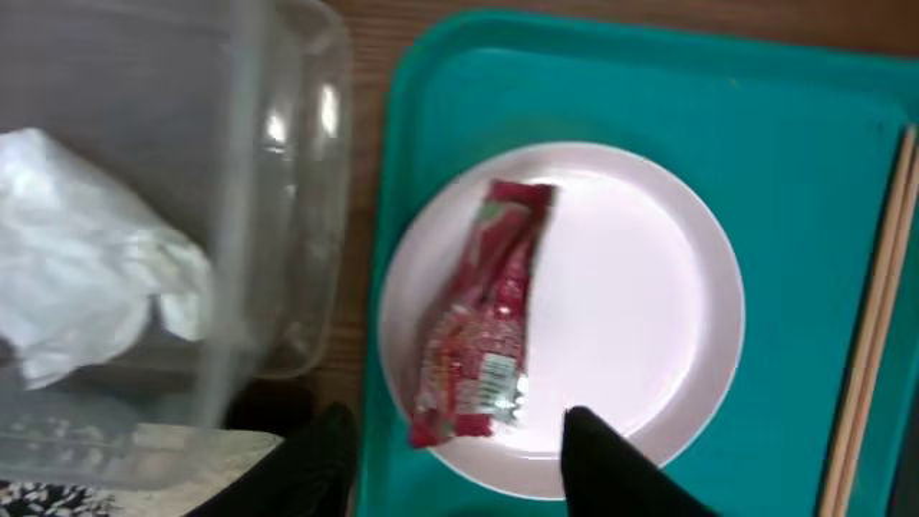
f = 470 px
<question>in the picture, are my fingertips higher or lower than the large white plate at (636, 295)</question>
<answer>Lower.</answer>
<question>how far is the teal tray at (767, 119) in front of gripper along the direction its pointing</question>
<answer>18.8 cm.</answer>
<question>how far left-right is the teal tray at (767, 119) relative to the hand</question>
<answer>16.6 cm to the right.</answer>
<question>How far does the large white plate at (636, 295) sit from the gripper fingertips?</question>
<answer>18.7 cm.</answer>
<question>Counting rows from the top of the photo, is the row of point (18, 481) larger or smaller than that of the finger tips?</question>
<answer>Larger.</answer>
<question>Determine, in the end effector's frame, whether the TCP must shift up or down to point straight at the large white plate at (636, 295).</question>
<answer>Down.</answer>
